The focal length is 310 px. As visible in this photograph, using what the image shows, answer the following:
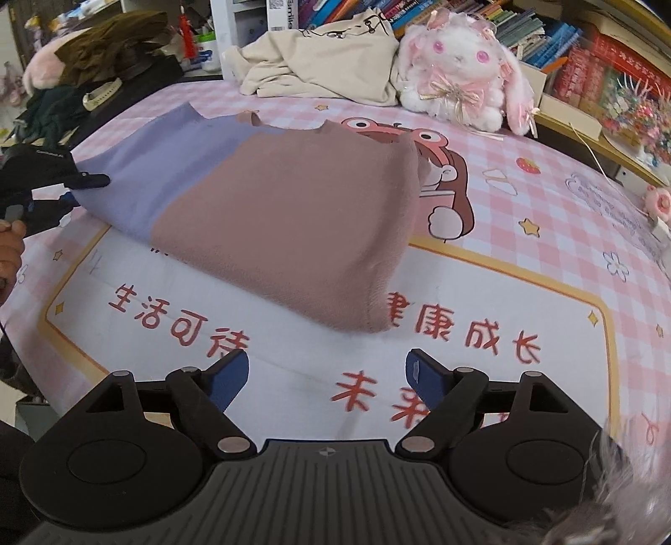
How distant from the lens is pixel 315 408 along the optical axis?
0.564ft

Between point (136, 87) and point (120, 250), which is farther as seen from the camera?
point (136, 87)

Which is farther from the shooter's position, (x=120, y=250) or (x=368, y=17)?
(x=368, y=17)

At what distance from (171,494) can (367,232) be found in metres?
0.222

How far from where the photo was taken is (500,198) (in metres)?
0.287

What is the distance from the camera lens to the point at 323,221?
0.818 ft

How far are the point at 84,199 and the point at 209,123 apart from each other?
191 mm

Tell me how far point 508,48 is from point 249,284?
1.807 feet

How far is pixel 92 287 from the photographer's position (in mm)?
227

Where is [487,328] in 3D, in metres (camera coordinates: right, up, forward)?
(0.117, -0.035, 0.199)

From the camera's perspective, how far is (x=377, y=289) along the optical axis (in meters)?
0.208

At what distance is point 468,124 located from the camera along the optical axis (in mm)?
370

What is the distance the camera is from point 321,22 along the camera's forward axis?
1.473 feet

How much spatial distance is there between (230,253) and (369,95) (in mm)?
342

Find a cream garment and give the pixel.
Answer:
(323, 59)

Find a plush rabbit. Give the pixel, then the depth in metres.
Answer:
(461,67), 0.315 metres

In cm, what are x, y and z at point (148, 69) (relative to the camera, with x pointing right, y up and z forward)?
(-40.6, 48.3, 51.6)

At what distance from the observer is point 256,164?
297 mm

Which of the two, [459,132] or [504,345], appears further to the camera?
[459,132]
